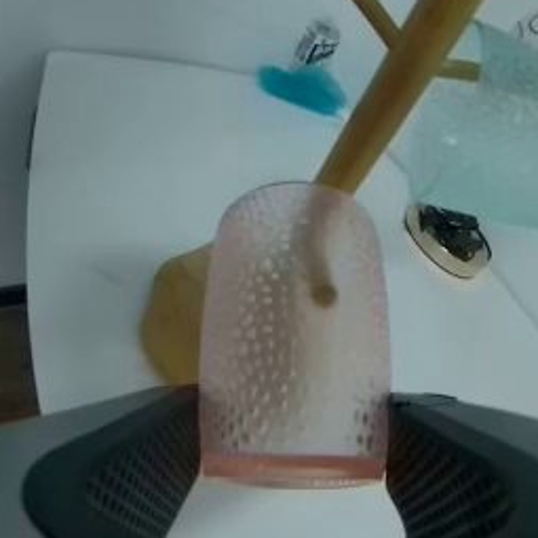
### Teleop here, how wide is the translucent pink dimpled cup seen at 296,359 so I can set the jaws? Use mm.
~56 millimeters

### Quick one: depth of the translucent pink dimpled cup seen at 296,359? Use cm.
~7.9 centimeters

